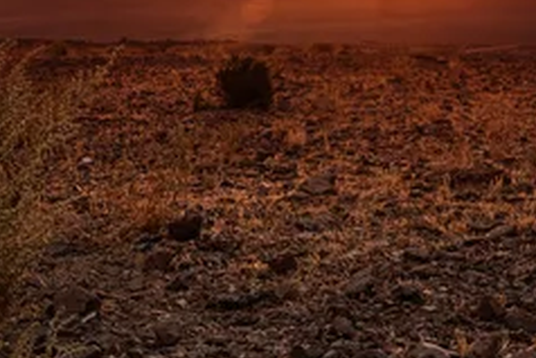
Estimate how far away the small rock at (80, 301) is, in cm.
590.4
